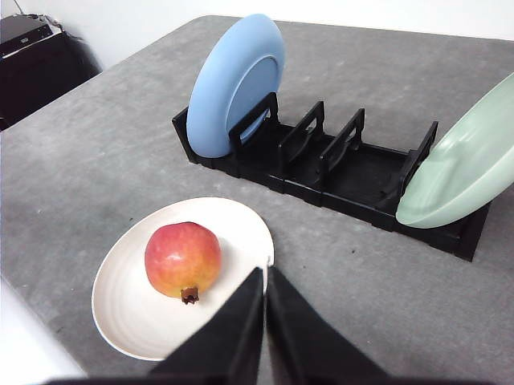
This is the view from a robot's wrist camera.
**What horizontal direction, left or right, takes the white plate seen at (145, 324) to the blue plate seen at (242, 70) in this picture?**
Right.

**Centring the pale green plate seen at (468, 168) horizontally in the frame: does it need to travel right or left?**
Left.

**Considering only the image's vertical axis, to reach the blue plate seen at (242, 70), which way does the pale green plate seen at (468, 168) need to move?**
Up.

**To reach the pale green plate seen at (468, 168), which vertical direction in the picture must the white plate seen at (145, 324) travel?**
Up.

